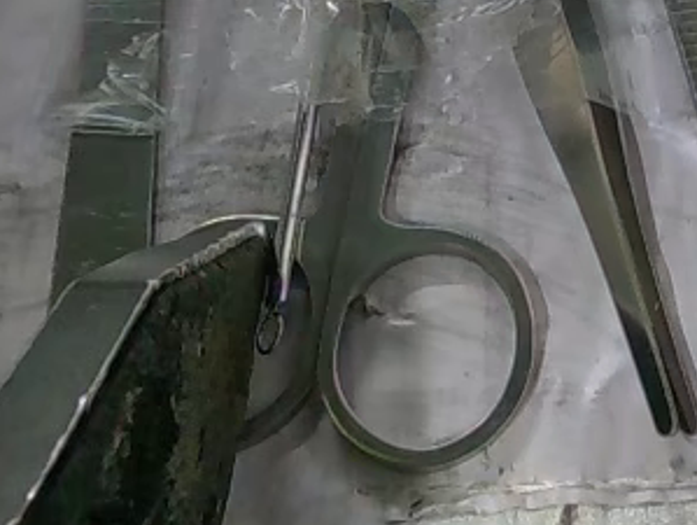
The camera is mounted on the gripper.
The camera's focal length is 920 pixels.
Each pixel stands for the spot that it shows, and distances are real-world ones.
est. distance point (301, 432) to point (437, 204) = 3 centimeters
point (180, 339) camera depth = 8 centimeters
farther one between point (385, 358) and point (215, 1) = Point (215, 1)
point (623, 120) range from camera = 11 centimeters
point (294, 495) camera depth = 10 centimeters
